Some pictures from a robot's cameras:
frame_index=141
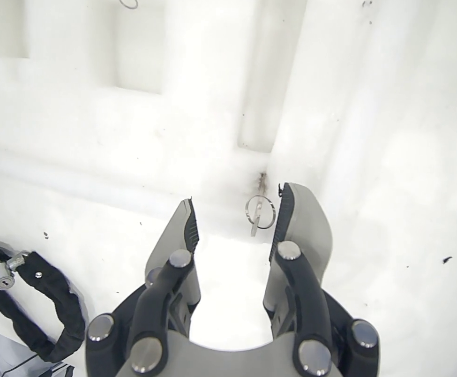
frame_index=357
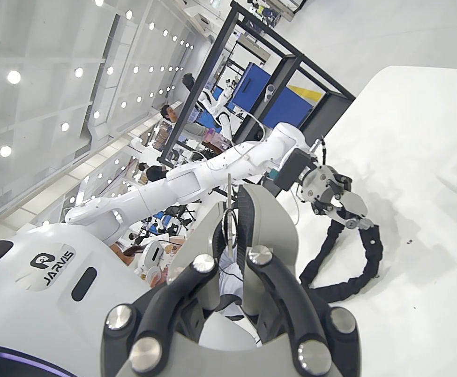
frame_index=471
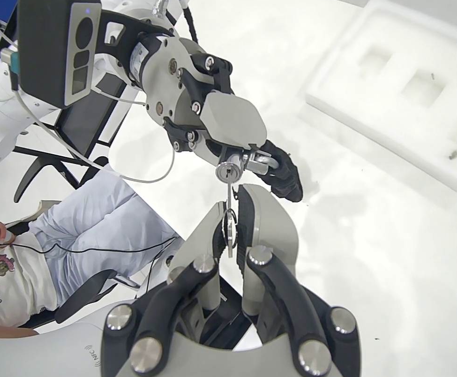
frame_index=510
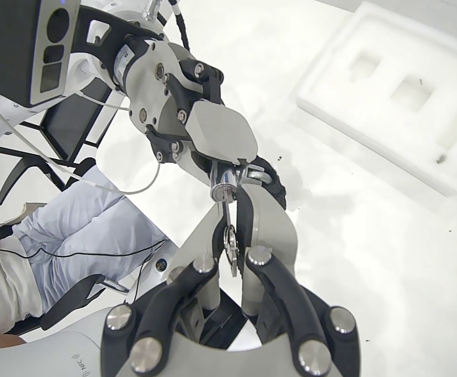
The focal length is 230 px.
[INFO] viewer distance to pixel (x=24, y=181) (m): 1.979
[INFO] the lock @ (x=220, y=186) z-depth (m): 0.145
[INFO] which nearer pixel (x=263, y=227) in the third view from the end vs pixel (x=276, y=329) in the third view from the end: pixel (x=276, y=329) in the third view from the end
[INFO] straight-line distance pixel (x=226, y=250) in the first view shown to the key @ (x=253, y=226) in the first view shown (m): 0.038
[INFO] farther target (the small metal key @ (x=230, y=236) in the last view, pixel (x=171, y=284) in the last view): small metal key @ (x=230, y=236) in the last view
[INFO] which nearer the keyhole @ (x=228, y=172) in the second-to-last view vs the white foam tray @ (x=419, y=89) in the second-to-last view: keyhole
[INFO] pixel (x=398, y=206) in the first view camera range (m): 0.157
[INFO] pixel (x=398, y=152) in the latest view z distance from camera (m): 0.342
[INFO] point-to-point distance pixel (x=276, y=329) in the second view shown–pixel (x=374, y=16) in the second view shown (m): 3.335
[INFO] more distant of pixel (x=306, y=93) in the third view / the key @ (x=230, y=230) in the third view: pixel (x=306, y=93) in the third view
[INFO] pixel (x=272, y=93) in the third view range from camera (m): 0.482
